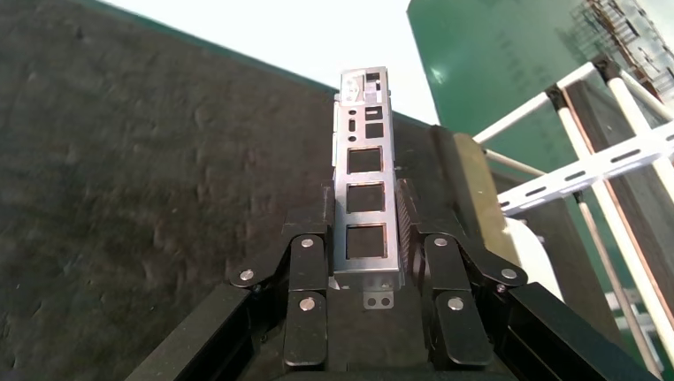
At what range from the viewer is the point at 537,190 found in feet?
1.46

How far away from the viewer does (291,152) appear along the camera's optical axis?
270 mm

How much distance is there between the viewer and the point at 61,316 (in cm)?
15.3

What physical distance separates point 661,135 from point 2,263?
486 mm

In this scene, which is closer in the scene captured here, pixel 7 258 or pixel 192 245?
pixel 7 258

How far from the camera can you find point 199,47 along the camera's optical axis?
26.3 centimetres

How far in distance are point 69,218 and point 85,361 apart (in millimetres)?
61

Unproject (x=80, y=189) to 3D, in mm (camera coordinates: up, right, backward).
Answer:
(0, -118, -177)

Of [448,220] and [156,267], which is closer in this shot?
[448,220]

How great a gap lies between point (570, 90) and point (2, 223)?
1538 millimetres

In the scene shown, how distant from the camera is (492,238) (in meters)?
0.35

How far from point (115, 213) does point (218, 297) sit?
112mm

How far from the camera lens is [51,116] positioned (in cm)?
18.5

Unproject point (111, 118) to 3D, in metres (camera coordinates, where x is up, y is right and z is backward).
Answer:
(0.037, -0.117, -0.202)

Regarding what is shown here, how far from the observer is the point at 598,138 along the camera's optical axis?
1.22 m

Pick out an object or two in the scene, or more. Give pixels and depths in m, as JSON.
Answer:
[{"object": "perforated metal strip", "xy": [366, 187], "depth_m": 0.165}, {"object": "black tray", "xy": [102, 196], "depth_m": 0.182}]

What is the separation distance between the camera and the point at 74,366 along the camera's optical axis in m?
0.15

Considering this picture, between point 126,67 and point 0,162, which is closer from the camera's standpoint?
point 0,162
